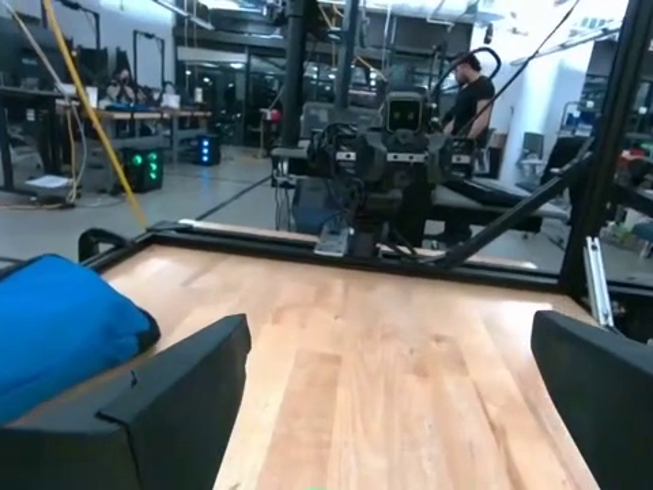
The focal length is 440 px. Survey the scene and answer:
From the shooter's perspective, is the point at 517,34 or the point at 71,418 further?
the point at 517,34

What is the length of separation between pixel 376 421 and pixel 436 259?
43.1 centimetres

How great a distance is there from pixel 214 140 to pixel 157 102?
0.877 metres

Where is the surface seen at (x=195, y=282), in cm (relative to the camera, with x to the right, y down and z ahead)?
(-18.8, 5.4, 64.7)

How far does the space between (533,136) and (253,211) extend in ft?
10.776

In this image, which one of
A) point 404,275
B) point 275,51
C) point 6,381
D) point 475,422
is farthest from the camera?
point 275,51

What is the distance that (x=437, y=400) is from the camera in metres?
0.423

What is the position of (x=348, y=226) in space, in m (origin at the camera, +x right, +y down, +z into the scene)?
(0.041, -0.032, 0.772)

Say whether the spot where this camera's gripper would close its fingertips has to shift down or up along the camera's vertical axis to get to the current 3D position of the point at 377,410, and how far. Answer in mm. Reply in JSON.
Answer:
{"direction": "down", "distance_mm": 133}

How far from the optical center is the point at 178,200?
4.461m

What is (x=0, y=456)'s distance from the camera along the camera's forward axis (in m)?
0.042

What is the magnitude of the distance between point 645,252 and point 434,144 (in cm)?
459.5

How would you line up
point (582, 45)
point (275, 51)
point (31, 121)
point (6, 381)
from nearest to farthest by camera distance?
1. point (6, 381)
2. point (31, 121)
3. point (582, 45)
4. point (275, 51)

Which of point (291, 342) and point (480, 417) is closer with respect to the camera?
point (480, 417)

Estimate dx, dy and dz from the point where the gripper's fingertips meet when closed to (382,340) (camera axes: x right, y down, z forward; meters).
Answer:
(0.052, 0.096, 0.421)

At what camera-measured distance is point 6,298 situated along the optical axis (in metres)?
0.406

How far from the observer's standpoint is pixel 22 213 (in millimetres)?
3721

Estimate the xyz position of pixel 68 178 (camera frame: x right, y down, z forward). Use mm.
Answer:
(-2444, -627, 4314)

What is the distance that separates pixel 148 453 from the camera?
6.5 cm

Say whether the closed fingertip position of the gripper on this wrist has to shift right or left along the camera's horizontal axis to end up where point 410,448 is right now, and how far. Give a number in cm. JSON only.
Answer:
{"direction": "right", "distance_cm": 5.3}

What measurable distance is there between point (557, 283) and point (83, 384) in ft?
2.337

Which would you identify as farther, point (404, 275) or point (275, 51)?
point (275, 51)

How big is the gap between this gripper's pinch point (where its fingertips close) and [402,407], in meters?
0.331

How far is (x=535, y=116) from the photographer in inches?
198.24

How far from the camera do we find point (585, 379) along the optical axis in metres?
0.083

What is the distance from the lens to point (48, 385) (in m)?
0.356

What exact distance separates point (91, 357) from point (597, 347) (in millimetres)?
411
